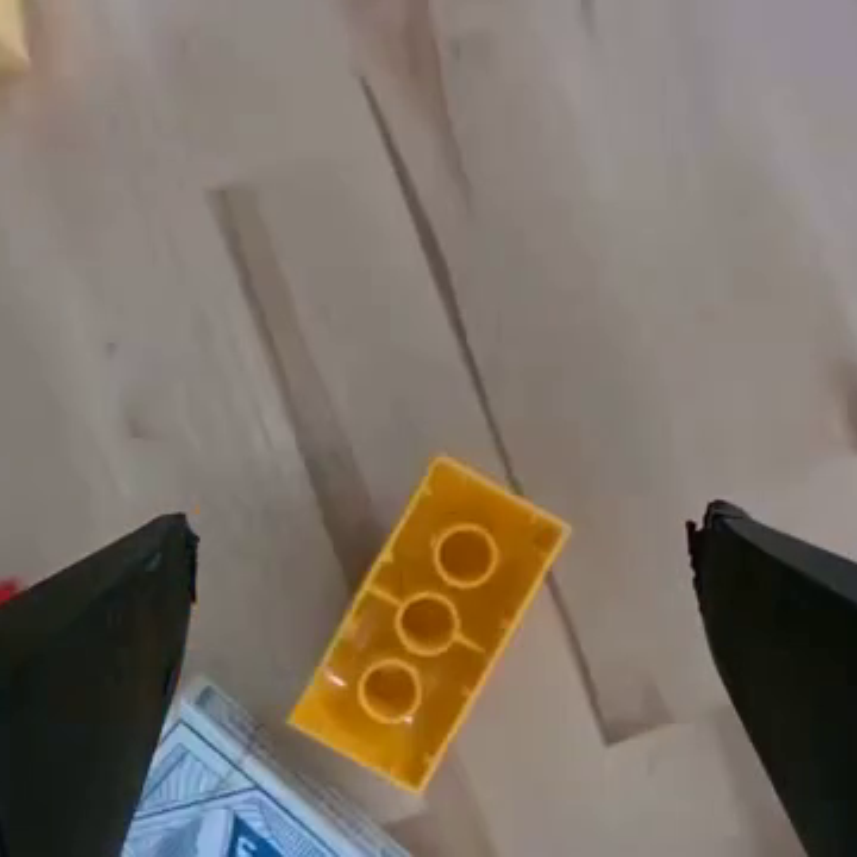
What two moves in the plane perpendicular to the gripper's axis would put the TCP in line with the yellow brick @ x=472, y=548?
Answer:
Right 7 mm, down 25 mm.
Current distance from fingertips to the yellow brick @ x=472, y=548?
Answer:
52 mm.
